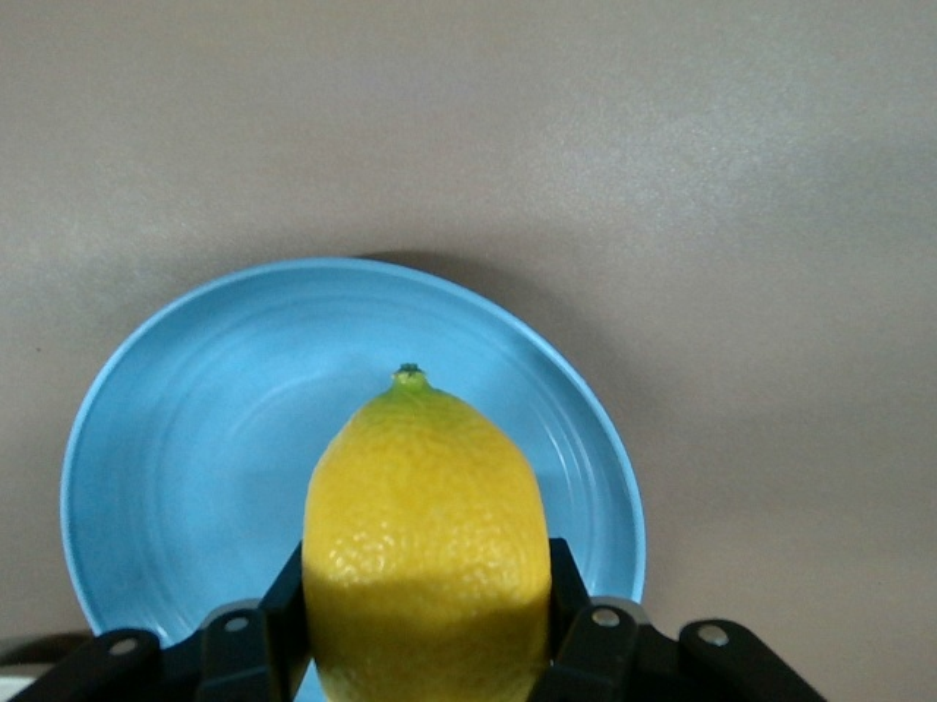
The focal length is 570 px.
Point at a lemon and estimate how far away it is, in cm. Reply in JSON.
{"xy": [428, 544], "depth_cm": 10.9}
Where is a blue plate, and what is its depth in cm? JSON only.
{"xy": [207, 423], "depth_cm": 20.3}
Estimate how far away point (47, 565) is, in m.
0.23
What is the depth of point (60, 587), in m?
0.23
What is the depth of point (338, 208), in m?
0.19
